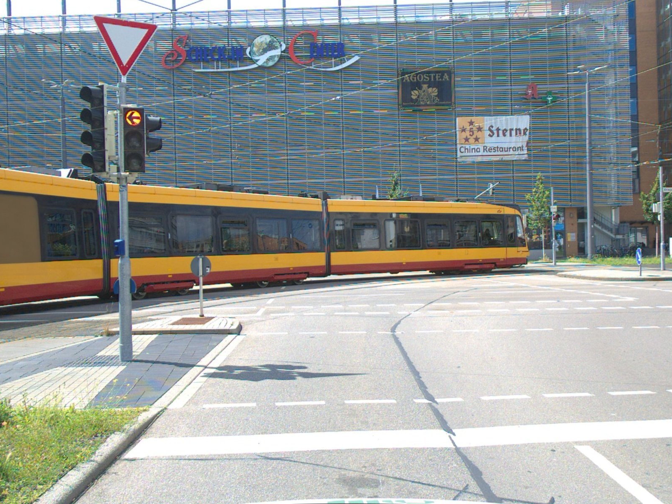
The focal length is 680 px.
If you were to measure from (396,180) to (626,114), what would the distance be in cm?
2248

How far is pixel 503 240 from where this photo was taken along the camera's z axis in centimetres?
3574

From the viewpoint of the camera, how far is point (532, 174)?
64114 millimetres

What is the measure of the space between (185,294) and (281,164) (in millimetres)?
43852

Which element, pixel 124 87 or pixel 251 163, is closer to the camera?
pixel 124 87

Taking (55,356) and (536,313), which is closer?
(55,356)

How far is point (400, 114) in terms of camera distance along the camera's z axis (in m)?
64.5

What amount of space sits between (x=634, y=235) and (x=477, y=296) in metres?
57.9

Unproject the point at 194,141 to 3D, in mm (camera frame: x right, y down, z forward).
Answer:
(-13588, -10089, 65254)

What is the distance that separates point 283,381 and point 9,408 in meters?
2.82

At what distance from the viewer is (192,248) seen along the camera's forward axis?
2240cm

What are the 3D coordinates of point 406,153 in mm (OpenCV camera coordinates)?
(6728, -8936, 64454)

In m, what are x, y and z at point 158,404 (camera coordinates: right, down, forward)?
(-1.72, 1.41, 6.62)

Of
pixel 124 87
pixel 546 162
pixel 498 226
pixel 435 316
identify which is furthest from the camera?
pixel 546 162

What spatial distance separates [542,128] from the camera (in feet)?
211

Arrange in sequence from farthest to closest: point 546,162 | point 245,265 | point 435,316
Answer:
point 546,162 > point 245,265 > point 435,316

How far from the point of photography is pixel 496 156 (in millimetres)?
64112

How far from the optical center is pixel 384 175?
2540 inches

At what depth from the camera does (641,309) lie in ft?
49.6

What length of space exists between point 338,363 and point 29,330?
22.8ft

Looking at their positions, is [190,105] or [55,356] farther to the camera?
[190,105]

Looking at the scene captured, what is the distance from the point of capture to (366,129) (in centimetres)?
6456

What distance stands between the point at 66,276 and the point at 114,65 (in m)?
10.1
